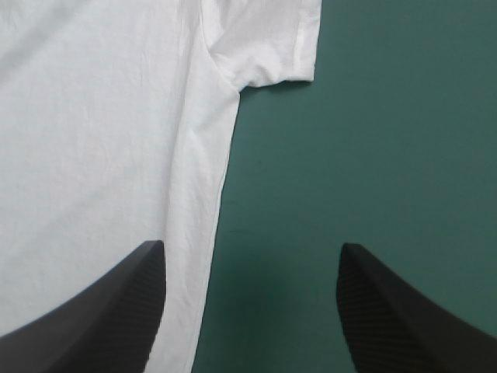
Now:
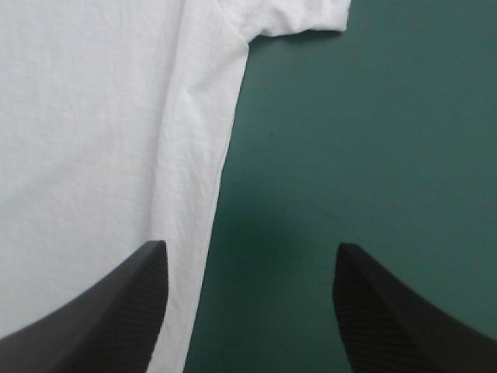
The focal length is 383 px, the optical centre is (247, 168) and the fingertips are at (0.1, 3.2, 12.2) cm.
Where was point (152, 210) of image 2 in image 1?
[166, 226]
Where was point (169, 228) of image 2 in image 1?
[180, 239]
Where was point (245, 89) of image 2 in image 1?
[237, 129]
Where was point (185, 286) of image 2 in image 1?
[194, 286]
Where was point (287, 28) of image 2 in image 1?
[268, 80]
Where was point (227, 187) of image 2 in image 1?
[227, 206]
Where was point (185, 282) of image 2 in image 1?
[195, 283]
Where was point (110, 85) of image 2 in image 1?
[133, 129]
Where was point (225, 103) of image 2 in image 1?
[223, 138]
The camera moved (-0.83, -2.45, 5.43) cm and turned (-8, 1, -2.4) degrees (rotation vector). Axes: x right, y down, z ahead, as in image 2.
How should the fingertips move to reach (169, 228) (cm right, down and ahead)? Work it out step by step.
Match in image 1: (180, 239)
Lens distortion: small
With the camera's turn undone = (180, 239) rotated by (8, -1, 2.4) degrees = (172, 182)
Parallax in y = 182 - 228 = -46 px
Pixels from centre = 182 - 168 = 14 px
Depth = (focal length * move down - pixels from centre * move ahead) / parallax = (383 * (-2.45) - 14 * 5.43) / (-46) = (-938.35 - 76.02) / (-46) = -1014.37 / (-46) = 22.1 cm
Right of the camera = (x - centre x) * depth / focal length = (169 - 247) * 22.1 / 383 = -4.5 cm
Down from the camera = (y - centre y) * depth / focal length = (228 - 168) * 22.1 / 383 = 3.5 cm
From the fingertips = (right, down, depth) - fingertips = (-4.5, 3.5, 22.1) - (0.1, 3.2, 12.2) = (-4.6, 0.3, 9.9) cm
Would closing now pinch that exact spot? no
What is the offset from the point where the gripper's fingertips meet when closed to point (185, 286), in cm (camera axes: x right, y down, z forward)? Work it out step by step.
Match in image 1: (194, 286)
Lens distortion: small
With the camera's turn undone = (194, 286) rotated by (8, -1, 2.4) degrees = (185, 227)
Parallax in y = 227 - 286 = -59 px
Pixels from centre = 227 - 168 = 59 px
Depth = (focal length * move down - pixels from centre * move ahead) / parallax = (383 * (-2.45) - 59 * 5.43) / (-59) = (-938.35 - 320.37) / (-59) = -1258.72 / (-59) = 21.3 cm
Right of the camera = (x - centre x) * depth / focal length = (185 - 247) * 21.3 / 383 = -3.4 cm
Down from the camera = (y - centre y) * depth / focal length = (286 - 168) * 21.3 / 383 = 6.6 cm
From the fingertips = (right, down, depth) - fingertips = (-3.4, 6.6, 21.3) - (0.1, 3.2, 12.2) = (-3.5, 3.4, 9.1) cm
Would closing now pinch that exact spot? no
